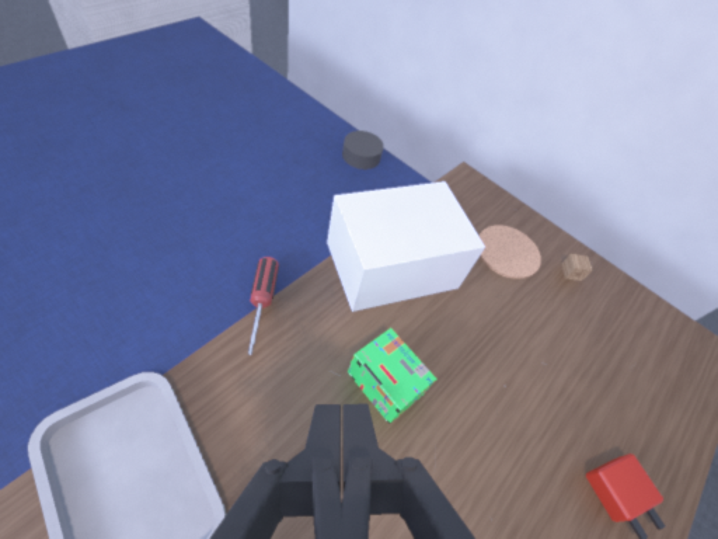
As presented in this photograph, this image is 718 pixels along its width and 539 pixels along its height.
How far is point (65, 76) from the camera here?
60.1 centimetres

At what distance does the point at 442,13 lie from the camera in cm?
68.6

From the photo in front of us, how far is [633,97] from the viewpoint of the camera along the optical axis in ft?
1.868

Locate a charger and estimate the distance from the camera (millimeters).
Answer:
[626, 491], 359 millimeters

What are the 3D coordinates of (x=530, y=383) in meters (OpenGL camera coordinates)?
(0.181, -0.120, -0.432)

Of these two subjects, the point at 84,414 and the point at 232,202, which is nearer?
the point at 84,414

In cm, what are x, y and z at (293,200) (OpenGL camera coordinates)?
(-8.4, 9.0, -53.1)

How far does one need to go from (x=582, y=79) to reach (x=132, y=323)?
67.1 centimetres

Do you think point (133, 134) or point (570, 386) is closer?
point (570, 386)

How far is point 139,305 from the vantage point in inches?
16.30

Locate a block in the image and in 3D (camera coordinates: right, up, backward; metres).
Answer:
[577,267], at (0.271, 0.003, -0.509)

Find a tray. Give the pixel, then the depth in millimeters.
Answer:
(124, 468), 328 millimeters

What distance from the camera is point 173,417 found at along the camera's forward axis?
34.2 centimetres

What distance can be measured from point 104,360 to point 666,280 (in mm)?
800

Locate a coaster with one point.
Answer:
(509, 251)

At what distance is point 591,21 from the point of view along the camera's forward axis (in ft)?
1.822

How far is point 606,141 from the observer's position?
2.041 feet

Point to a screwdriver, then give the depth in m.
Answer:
(262,289), 0.420 m

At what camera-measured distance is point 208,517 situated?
12.53 inches

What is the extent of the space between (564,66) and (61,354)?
0.727 m

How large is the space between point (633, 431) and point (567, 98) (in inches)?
18.75

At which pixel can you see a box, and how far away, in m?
[390,375], 0.365 m

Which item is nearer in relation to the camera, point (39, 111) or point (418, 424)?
point (418, 424)
